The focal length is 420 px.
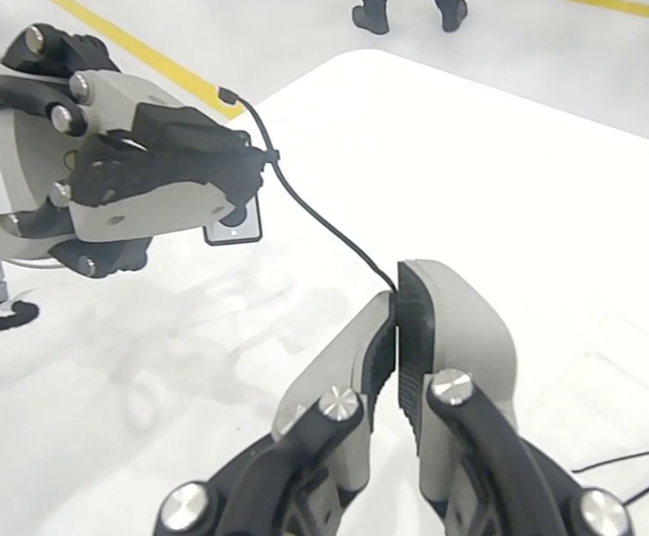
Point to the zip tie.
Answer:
[330,230]

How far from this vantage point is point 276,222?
0.40 meters

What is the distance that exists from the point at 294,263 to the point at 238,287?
0.05 metres

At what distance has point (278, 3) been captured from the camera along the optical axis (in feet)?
8.34

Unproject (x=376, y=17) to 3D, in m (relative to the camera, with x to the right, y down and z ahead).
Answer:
(0.262, -1.168, 1.986)

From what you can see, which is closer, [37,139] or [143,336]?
[37,139]

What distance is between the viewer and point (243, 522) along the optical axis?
0.213 ft

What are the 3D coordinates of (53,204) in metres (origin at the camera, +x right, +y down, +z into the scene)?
(-0.088, -0.020, 0.159)

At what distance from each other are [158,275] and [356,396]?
34.4 centimetres

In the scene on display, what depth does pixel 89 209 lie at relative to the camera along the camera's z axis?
13.8 centimetres

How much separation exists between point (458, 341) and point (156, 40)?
2.92m

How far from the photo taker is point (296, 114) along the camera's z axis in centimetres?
51.0

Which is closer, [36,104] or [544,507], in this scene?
[544,507]

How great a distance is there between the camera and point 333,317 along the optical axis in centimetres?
31.7

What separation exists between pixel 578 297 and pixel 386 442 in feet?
0.55

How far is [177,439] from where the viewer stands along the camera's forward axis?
290 mm

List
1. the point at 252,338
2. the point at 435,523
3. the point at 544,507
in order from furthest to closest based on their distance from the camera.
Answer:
the point at 252,338 → the point at 435,523 → the point at 544,507

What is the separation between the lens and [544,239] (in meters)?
0.31

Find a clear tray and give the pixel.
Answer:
[629,377]
